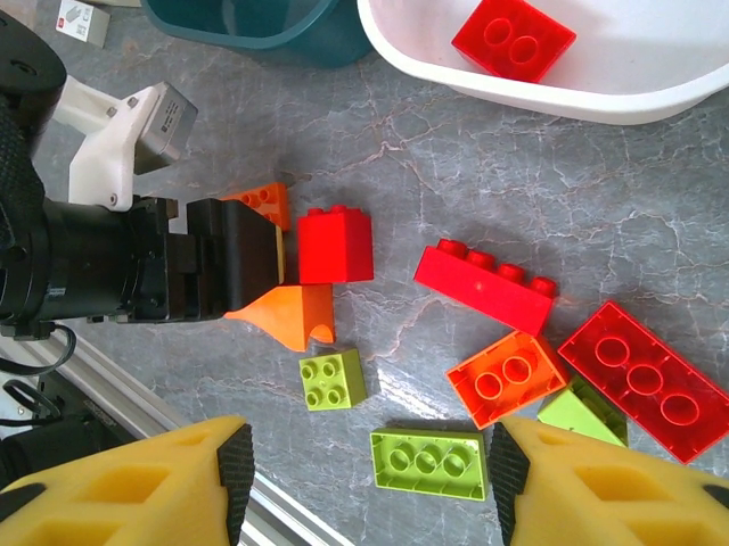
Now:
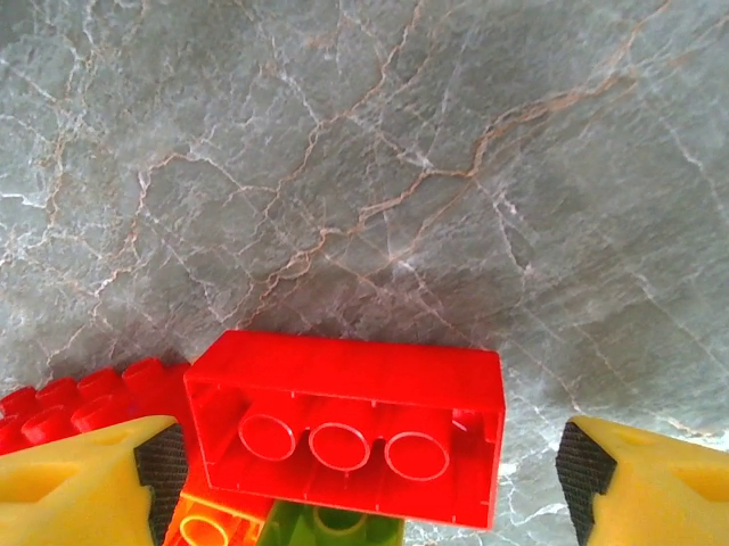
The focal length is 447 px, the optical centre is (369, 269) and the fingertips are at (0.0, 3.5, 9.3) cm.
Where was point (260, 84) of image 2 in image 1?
out of view
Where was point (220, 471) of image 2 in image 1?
[569, 348]
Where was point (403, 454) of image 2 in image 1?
[673, 403]
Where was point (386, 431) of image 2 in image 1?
[676, 389]
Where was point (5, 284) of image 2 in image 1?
[504, 197]
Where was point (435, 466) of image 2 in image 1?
[683, 419]
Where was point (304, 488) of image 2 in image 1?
[604, 383]
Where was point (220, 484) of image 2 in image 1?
[565, 353]
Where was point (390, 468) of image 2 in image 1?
[659, 405]
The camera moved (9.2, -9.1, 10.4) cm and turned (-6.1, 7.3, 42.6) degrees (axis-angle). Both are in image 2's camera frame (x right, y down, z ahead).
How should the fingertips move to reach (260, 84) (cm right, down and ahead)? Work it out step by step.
In image 1: out of view, so can't triangulate
Depth ≈ 8.8 cm
Right of the camera = (x - centre x) * depth / focal length = (260 - 369) * 8.8 / 447 = -2.1 cm
Down from the camera = (y - centre y) * depth / focal length = (84 - 269) * 8.8 / 447 = -3.6 cm
Offset = (right, down, depth) - fingertips = (-2.1, -3.6, 8.8) - (0.0, 3.5, 9.3) = (-2.1, -7.1, -0.5) cm
Between the fingers? no
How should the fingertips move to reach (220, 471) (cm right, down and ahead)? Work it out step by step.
In image 1: (569, 348)
Lens distortion: small
With the camera's turn undone = (569, 348) rotated by (6.1, -7.3, -42.6) degrees = (493, 172)
Shift in y = 172 - 471 = -299 px
Pixels from centre = 172 - 269 = -97 px
Depth = (focal length * move down - pixels from centre * move ahead) / shift = (447 * (-9.1) - (-97) * 10.4) / (-299) = (-4067.7 - (-1008.8)) / (-299) = -3058.9 / (-299) = 10.2 cm
Right of the camera = (x - centre x) * depth / focal length = (220 - 369) * 10.2 / 447 = -3.4 cm
Down from the camera = (y - centre y) * depth / focal length = (471 - 269) * 10.2 / 447 = 4.6 cm
Offset = (right, down, depth) - fingertips = (-3.4, 4.6, 10.2) - (0.0, 3.5, 9.3) = (-3.4, 1.1, 0.9) cm
Between the fingers? maybe
